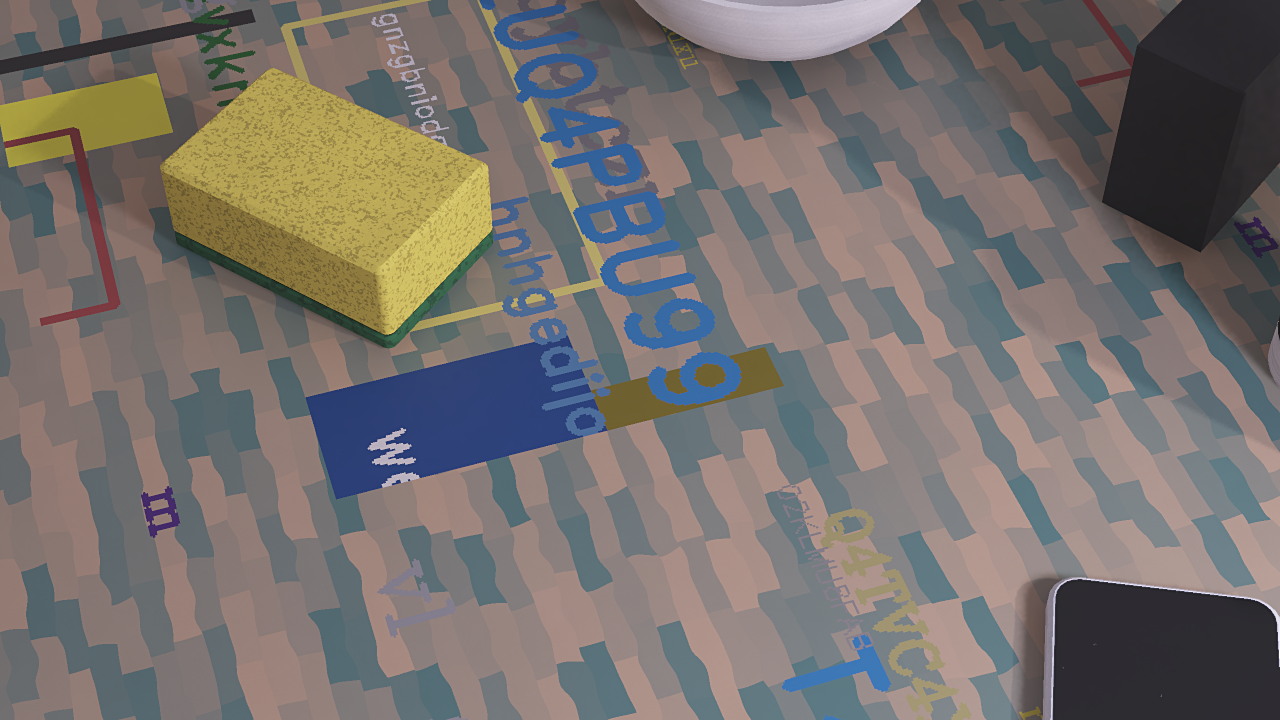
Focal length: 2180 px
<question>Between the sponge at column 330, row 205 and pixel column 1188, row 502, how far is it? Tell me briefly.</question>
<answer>Somewhere around 29.6 centimeters.</answer>
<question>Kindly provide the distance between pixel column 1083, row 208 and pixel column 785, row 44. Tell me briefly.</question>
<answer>Best guess: 12.2 centimeters.</answer>
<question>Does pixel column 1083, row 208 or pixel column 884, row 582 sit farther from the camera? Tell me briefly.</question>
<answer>Pixel column 1083, row 208, I'd say.</answer>
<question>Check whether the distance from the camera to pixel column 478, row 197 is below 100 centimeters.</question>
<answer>Yes.</answer>
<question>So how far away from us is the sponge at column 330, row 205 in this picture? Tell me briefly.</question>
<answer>Looks like 72.7 centimeters.</answer>
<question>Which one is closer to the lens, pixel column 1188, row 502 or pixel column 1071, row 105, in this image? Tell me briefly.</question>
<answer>Going with pixel column 1188, row 502.</answer>
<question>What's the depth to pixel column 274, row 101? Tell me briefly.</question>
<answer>Depth: 76.1 centimeters.</answer>
